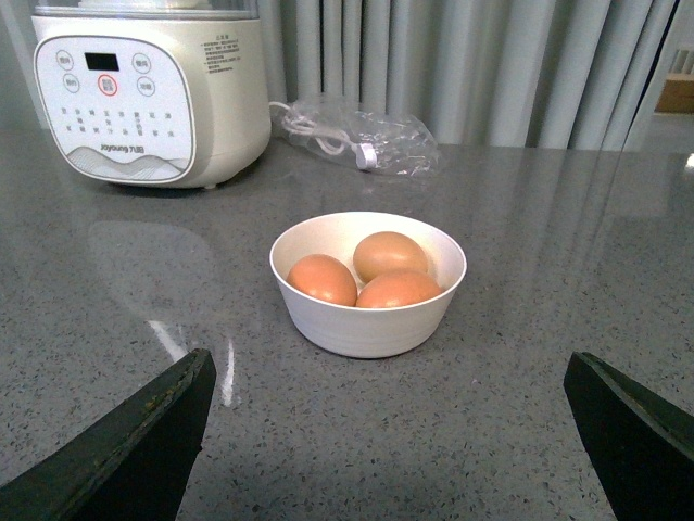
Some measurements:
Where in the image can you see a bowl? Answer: (368, 319)
